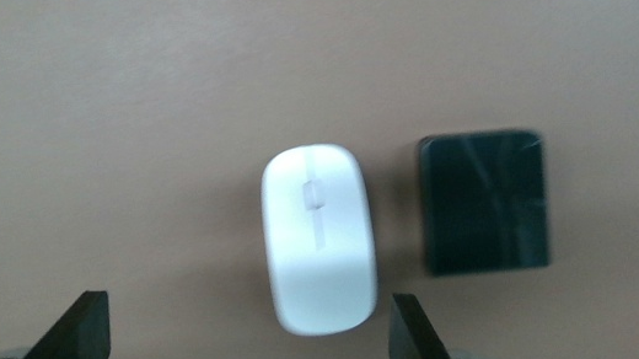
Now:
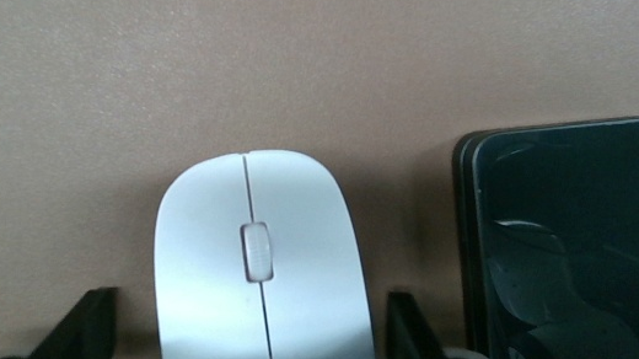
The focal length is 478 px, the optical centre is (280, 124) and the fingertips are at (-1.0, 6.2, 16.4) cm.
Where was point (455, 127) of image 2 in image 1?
[418, 132]
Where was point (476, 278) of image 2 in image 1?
[428, 224]
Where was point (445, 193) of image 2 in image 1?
[412, 172]
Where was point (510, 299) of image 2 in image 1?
[445, 238]
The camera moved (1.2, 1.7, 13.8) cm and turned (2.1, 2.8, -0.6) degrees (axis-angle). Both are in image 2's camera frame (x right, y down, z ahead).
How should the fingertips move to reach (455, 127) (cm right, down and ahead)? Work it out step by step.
Same point in image 1: (418, 132)
Lens distortion: small
Without the rotation = (418, 132) rotated by (-2.1, -2.8, 0.6) degrees = (393, 151)
Shift in x = 393 - 455 = -62 px
Pixels from centre = 393 - 280 = 113 px
Depth = (focal length * move right - pixels from centre * move ahead) / shift = (478 * 1.2 - 113 * 13.8) / (-62) = (573.6 - 1559.4) / (-62) = -985.8 / (-62) = 15.9 cm
Right of the camera = (x - centre x) * depth / focal length = (455 - 280) * 15.9 / 478 = 5.8 cm
Down from the camera = (y - centre y) * depth / focal length = (127 - 124) * 15.9 / 478 = 0.1 cm
From the fingertips = (right, down, depth) - fingertips = (5.8, 0.1, 15.9) - (-1.0, 6.2, 16.4) = (6.8, -6.1, -0.5) cm
Between the fingers? no
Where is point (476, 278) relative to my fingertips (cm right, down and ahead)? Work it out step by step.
Same point in image 1: (428, 224)
Lens distortion: small
Without the rotation = (428, 224) rotated by (-2.1, -2.8, 0.6) degrees = (403, 242)
Shift in x = 403 - 476 = -73 px
Pixels from centre = 403 - 280 = 123 px
Depth = (focal length * move right - pixels from centre * move ahead) / shift = (478 * 1.2 - 123 * 13.8) / (-73) = (573.6 - 1697.4) / (-73) = -1123.8 / (-73) = 15.4 cm
Right of the camera = (x - centre x) * depth / focal length = (476 - 280) * 15.4 / 478 = 6.3 cm
Down from the camera = (y - centre y) * depth / focal length = (278 - 124) * 15.4 / 478 = 5.0 cm
From the fingertips = (right, down, depth) - fingertips = (6.3, 5.0, 15.4) - (-1.0, 6.2, 16.4) = (7.3, -1.2, -1.0) cm
Between the fingers? no
